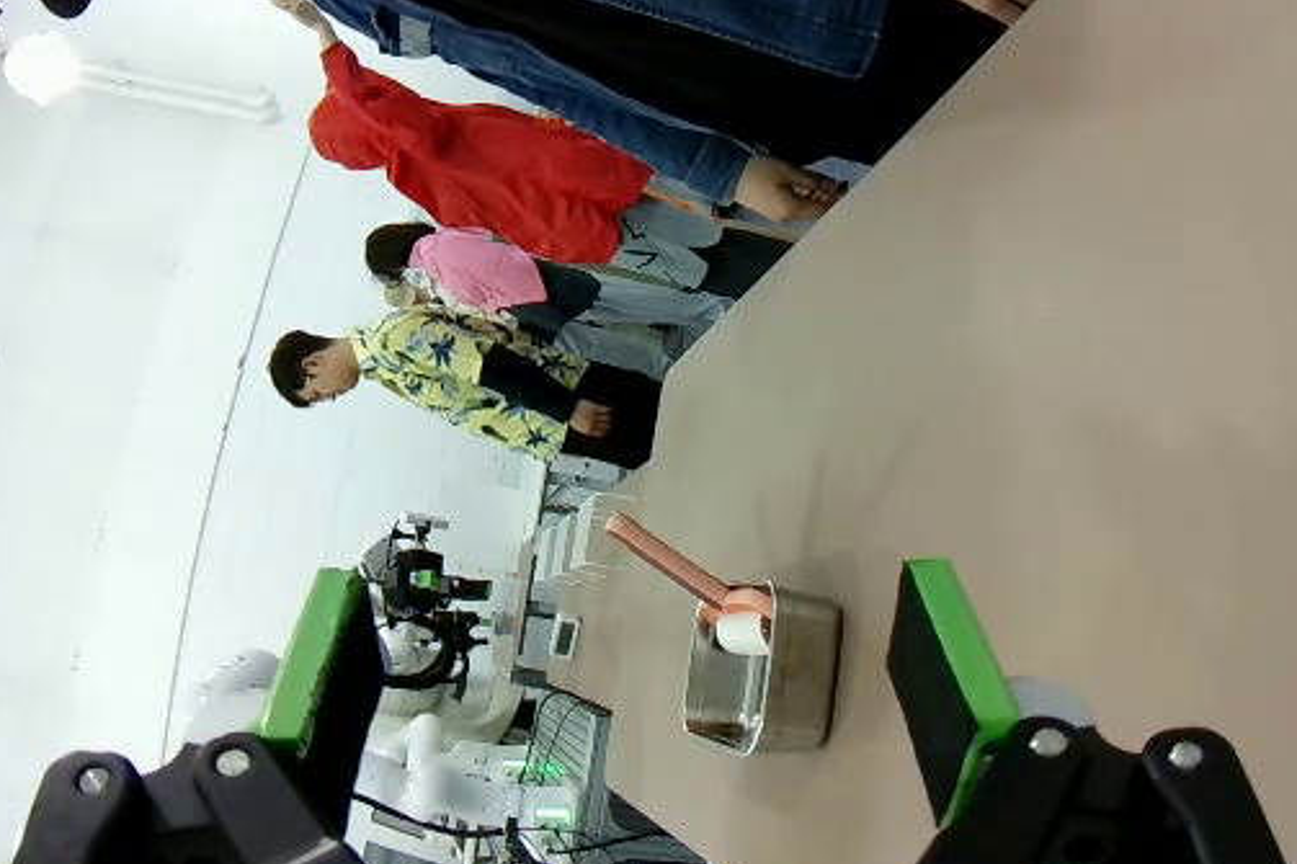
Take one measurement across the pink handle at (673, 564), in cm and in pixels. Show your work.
True size ~ 10.8 cm
Edge pixels: (608, 519), (723, 599)
Size in pixels = sqrt((723 - 608)**2 + (599 - 519)**2) = 140 px
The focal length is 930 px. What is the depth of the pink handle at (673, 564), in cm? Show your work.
Depth = focal length * true size / size in pixels = 930 * 10.8 / 140 = 71.7 cm
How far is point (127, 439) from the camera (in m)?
4.105
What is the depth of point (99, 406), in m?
4.082
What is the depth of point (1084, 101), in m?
0.480
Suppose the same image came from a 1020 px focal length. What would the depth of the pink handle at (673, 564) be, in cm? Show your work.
Depth = focal length * true size / size in pixels = 1020 * 10.8 / 140 = 78.7 cm
